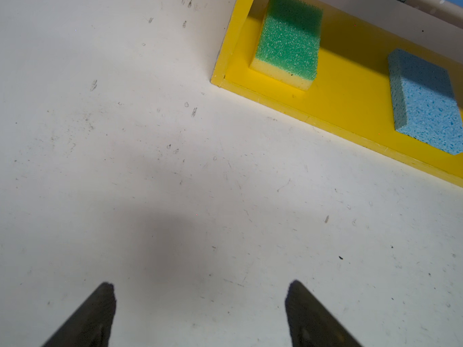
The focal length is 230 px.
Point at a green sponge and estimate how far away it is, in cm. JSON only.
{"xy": [285, 58], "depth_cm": 23.8}
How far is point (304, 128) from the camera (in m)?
0.25
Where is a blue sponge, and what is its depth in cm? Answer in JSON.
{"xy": [425, 109], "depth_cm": 26.0}
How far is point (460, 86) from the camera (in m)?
0.32
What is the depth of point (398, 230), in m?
0.22
